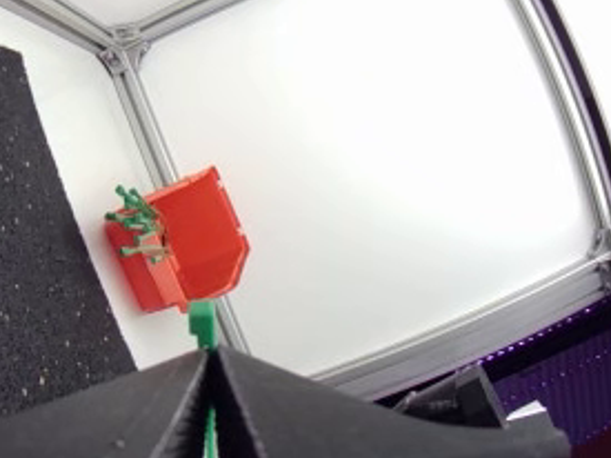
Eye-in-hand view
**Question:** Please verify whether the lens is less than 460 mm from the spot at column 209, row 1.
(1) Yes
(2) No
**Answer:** 2

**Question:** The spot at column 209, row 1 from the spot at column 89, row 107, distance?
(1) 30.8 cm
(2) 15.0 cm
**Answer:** 1

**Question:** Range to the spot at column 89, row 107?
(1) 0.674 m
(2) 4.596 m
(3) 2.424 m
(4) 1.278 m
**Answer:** 1

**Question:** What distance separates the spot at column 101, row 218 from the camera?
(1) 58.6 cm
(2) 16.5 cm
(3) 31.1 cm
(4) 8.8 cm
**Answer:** 1

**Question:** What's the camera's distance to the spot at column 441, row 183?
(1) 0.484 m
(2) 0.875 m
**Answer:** 2

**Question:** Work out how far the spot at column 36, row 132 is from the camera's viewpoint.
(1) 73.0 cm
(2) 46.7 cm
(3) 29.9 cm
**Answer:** 2

